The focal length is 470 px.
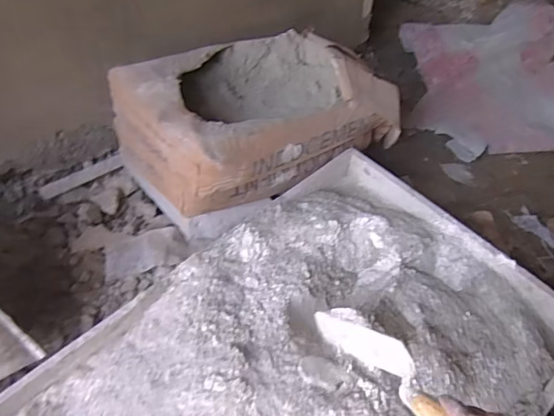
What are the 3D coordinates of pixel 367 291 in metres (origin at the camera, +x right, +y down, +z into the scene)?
(0.172, 0.159, 0.887)

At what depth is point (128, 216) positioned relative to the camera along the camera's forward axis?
3.708ft

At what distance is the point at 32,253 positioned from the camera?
1014 millimetres

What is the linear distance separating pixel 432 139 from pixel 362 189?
0.462m

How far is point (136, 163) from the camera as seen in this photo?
104.6 centimetres

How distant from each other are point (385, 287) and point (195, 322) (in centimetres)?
36.0

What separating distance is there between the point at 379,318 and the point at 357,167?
39.2cm

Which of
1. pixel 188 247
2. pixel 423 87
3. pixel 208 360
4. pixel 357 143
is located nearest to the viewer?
pixel 208 360

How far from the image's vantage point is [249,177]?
0.866 meters

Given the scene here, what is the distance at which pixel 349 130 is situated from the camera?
100.7 cm

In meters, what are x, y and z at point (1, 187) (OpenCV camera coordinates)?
(-0.643, -0.048, 1.082)

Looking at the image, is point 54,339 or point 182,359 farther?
point 54,339

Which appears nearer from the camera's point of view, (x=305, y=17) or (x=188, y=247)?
(x=188, y=247)

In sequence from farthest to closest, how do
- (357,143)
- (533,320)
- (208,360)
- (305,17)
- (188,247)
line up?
(305,17)
(357,143)
(188,247)
(533,320)
(208,360)

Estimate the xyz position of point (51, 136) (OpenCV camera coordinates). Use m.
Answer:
(-0.528, -0.167, 1.087)

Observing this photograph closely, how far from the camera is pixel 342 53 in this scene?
41.28 inches

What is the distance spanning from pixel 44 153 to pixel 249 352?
727mm

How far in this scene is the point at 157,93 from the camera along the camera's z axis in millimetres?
878

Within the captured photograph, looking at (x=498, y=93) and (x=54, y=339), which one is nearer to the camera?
(x=54, y=339)

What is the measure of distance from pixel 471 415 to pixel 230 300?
1.404 ft

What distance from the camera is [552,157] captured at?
140.0cm

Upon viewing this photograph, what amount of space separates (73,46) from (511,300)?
1047 millimetres

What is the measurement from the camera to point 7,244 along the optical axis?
1.027 metres
